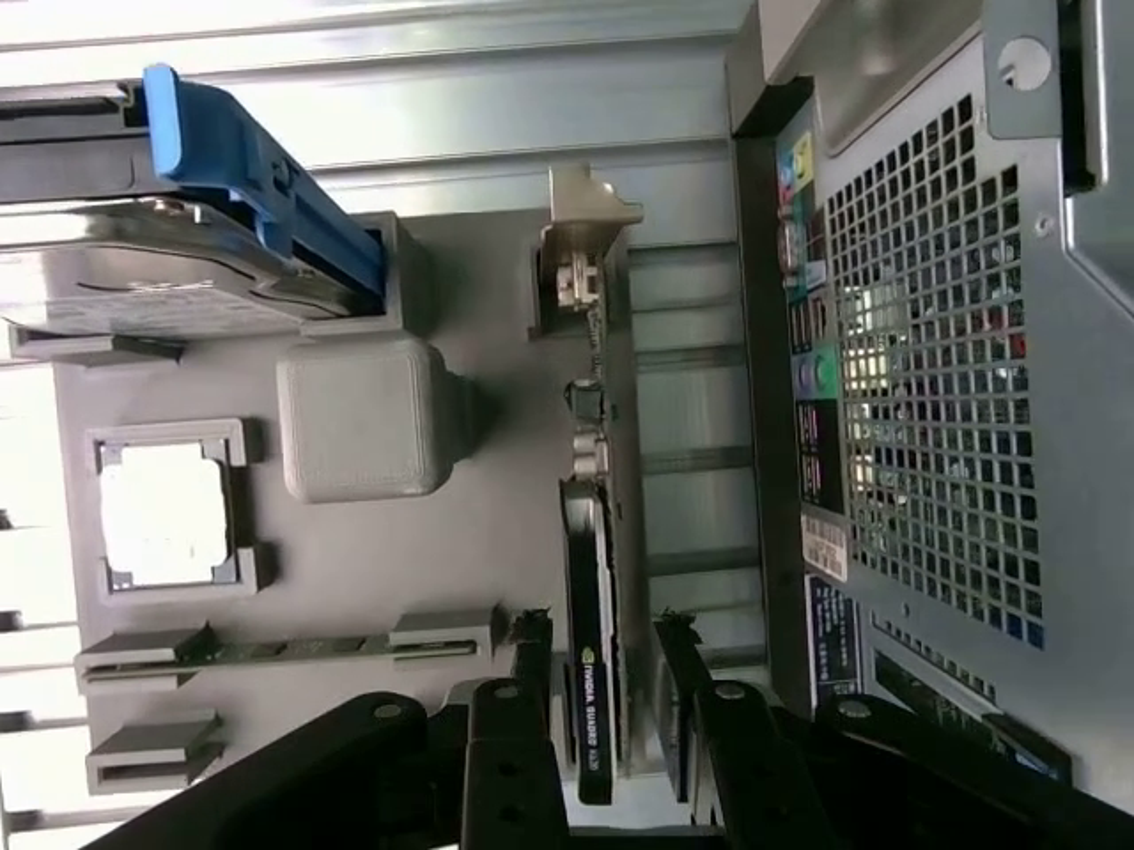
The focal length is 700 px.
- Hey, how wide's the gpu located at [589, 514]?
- Approximately 1.2 centimeters.
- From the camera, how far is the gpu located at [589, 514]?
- Approximately 19.0 centimeters.
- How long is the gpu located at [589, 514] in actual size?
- Approximately 9.2 centimeters.
